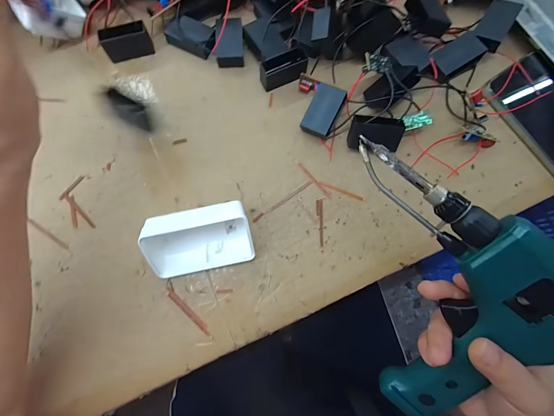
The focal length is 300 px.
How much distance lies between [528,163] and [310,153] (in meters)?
0.222

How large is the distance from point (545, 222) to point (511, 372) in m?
1.171

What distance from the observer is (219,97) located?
325 mm

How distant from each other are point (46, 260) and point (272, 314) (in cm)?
22.2

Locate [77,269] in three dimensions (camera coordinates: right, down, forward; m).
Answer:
(-0.192, 0.059, 0.283)

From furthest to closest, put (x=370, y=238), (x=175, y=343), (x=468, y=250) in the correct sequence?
(x=370, y=238) > (x=175, y=343) > (x=468, y=250)

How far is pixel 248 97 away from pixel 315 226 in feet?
0.508

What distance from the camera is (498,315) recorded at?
20.6 cm

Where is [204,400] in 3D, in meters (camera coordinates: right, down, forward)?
(-0.107, 0.281, 0.439)

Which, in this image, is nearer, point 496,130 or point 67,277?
point 67,277

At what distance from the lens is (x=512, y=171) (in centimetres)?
32.1

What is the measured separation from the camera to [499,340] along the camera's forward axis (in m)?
0.211

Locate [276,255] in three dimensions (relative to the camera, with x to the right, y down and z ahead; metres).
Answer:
(-0.001, 0.046, 0.293)

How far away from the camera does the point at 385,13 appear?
306mm

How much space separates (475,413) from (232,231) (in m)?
0.242

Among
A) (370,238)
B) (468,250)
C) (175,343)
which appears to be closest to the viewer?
(468,250)

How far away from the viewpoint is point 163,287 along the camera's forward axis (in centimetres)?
28.2

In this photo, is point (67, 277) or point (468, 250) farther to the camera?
point (67, 277)

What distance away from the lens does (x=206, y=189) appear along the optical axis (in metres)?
0.303

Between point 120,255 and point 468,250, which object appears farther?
point 120,255

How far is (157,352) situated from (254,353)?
9.23 inches

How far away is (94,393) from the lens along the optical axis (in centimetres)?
25.9

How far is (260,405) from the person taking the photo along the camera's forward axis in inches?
17.62
